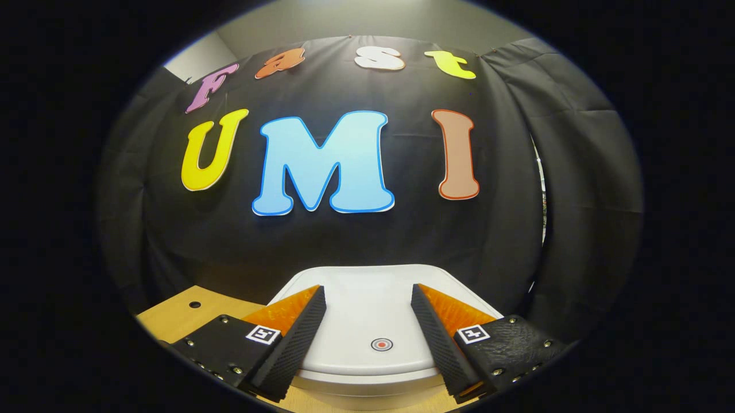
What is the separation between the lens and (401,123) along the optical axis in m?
0.427

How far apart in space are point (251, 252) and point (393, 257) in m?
0.397

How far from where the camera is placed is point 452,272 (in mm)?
514

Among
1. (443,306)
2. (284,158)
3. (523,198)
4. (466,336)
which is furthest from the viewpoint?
(523,198)

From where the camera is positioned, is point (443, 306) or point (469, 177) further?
point (469, 177)

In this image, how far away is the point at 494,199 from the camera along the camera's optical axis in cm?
50.0

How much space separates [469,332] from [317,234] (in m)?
0.403

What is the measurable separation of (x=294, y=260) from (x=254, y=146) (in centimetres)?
37.3

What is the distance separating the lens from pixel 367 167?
0.409 metres

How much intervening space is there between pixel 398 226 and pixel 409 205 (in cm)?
6.6

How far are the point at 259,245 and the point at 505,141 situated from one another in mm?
874

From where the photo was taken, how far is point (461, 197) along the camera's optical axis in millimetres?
471

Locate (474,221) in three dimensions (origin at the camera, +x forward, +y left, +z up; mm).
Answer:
(499, -327, -34)

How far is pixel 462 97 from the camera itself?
452 millimetres

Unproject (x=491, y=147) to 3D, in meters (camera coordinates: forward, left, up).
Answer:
(0.476, -0.410, 0.247)

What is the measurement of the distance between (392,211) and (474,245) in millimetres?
319

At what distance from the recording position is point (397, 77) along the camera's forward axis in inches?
17.20

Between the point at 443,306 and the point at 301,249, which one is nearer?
the point at 443,306

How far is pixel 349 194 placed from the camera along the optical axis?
16.02 inches

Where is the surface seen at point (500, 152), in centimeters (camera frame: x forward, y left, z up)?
(47.5, -45.2, 23.5)

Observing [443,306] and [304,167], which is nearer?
[443,306]

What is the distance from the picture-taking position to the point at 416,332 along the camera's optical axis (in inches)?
4.38

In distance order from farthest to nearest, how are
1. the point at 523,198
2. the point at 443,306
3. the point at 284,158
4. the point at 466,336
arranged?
the point at 523,198, the point at 284,158, the point at 443,306, the point at 466,336
